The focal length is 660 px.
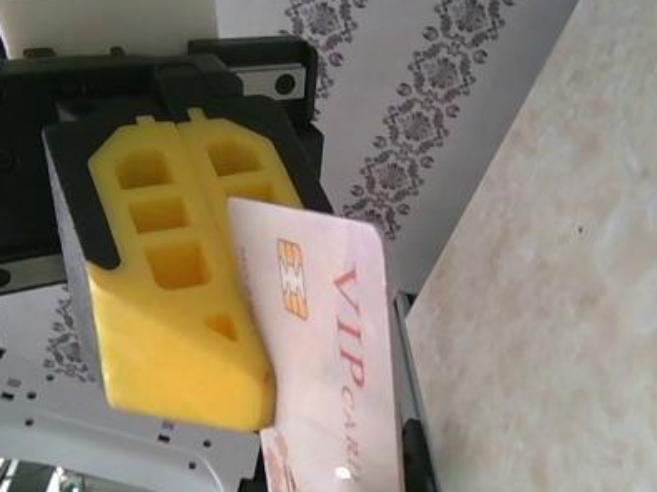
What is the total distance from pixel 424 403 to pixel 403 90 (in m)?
0.313

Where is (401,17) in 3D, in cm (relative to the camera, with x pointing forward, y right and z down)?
(64.7, 7.1, -22.1)

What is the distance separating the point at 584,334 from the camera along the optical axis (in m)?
0.396

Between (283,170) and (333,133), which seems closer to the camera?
(283,170)

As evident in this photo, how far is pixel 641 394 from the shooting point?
1.081ft

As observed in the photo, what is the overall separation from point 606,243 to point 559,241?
0.057 meters

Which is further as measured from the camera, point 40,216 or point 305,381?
point 40,216

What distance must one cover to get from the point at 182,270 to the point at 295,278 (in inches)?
1.42

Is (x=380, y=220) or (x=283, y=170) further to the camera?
(x=380, y=220)

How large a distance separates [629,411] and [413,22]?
445mm

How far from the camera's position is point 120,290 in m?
0.112

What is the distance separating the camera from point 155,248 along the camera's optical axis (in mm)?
119

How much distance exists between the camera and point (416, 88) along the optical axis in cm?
67.5

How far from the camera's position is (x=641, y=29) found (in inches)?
18.35

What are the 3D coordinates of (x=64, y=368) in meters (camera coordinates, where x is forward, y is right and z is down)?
(0.720, -0.292, 0.135)

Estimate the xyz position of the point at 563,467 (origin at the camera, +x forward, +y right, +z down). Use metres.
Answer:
(0.367, 0.136, 0.128)

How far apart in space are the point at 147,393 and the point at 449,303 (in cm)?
51.9

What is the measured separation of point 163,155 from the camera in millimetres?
133

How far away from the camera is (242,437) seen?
1.514ft

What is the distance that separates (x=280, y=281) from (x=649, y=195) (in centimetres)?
35.0

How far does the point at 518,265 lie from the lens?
1.691ft

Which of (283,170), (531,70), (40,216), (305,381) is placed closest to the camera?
(305,381)

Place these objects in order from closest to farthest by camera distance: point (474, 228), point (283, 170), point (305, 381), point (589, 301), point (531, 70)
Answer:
point (305, 381), point (283, 170), point (589, 301), point (474, 228), point (531, 70)
